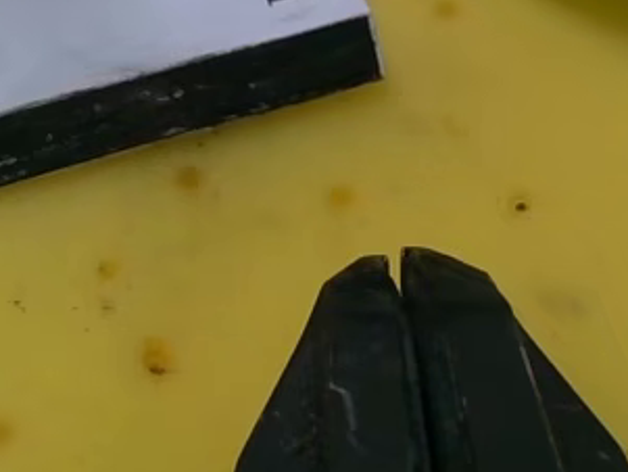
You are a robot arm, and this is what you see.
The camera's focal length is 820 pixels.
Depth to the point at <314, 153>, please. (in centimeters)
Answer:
Roughly 13.9 cm.
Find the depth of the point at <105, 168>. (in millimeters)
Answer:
About 139 mm.
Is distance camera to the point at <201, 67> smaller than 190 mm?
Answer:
yep
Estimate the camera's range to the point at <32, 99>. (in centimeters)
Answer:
Roughly 13.2 cm.
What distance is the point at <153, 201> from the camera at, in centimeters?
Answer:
Around 13.6 cm.
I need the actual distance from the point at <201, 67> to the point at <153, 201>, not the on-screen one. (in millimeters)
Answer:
Close to 24 mm.
